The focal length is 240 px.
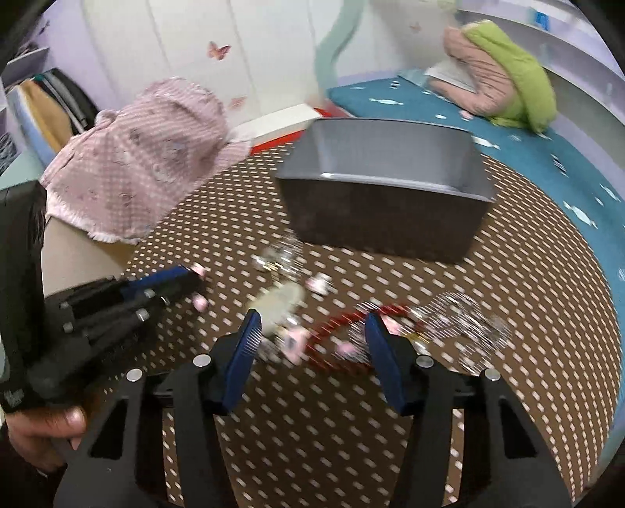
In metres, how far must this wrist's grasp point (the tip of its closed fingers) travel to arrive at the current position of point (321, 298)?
0.04

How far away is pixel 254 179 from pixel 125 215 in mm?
662

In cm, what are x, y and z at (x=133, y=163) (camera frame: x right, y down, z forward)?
(-51.4, -26.2, 51.7)

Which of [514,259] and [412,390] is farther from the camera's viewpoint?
[514,259]

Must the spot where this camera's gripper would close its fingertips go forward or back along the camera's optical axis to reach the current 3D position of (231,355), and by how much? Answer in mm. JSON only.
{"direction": "back", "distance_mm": 51}

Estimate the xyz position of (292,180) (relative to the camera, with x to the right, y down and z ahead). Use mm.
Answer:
(-12, -47, 147)

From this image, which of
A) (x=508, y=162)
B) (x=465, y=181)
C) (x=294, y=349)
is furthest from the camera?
(x=508, y=162)

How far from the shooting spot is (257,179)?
27.3cm

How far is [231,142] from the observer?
105.4cm

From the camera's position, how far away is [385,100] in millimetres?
996

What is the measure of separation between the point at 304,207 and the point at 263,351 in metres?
0.10

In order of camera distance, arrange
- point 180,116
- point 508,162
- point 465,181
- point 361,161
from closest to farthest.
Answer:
point 465,181, point 361,161, point 508,162, point 180,116

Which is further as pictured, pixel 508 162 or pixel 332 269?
pixel 508 162

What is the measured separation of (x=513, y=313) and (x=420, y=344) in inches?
3.14

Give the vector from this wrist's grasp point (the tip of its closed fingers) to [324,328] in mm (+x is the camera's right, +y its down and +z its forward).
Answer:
(7, 12, 24)

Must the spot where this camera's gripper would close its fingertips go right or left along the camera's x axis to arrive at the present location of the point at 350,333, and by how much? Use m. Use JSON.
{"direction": "right", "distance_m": 0.024}

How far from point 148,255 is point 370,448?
0.942 ft

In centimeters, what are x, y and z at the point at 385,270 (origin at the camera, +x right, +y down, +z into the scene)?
(5.4, 1.2, 17.2)

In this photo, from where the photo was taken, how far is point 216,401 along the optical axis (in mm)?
57

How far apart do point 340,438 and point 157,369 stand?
15.3 cm

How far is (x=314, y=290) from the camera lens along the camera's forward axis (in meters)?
0.17

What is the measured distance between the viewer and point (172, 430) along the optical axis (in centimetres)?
12.3

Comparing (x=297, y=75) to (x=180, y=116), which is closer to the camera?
(x=180, y=116)

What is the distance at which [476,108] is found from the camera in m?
0.79

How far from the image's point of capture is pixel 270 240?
21.2 centimetres

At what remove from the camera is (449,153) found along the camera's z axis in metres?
0.17

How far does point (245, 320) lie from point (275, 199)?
164 millimetres
